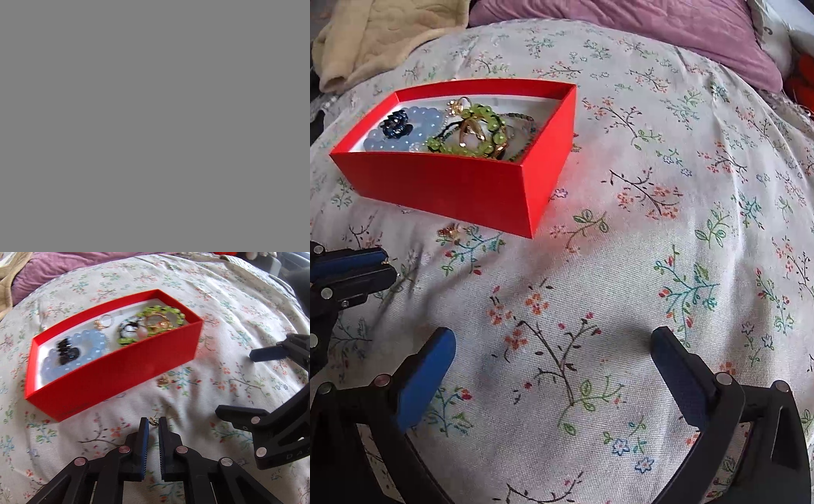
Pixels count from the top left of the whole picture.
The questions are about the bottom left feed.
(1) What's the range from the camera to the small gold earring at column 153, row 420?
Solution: about 12.9 cm
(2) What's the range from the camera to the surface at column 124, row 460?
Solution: about 7.0 cm
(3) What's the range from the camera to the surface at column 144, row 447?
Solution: about 8.2 cm
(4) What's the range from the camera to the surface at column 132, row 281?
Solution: about 27.0 cm
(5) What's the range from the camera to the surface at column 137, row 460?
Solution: about 7.2 cm
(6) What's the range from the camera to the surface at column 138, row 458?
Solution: about 7.2 cm
